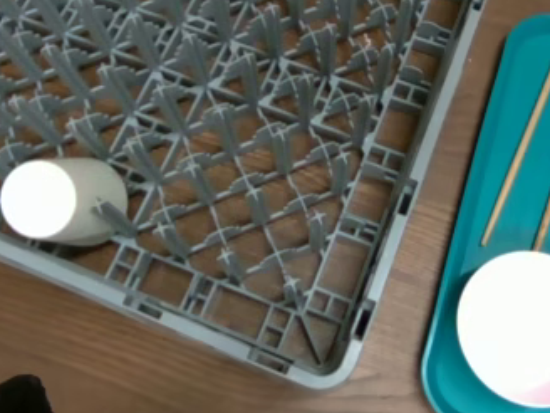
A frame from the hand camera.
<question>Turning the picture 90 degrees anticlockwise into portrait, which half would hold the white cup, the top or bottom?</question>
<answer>Bottom</answer>
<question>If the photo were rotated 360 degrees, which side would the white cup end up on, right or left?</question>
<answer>Left</answer>
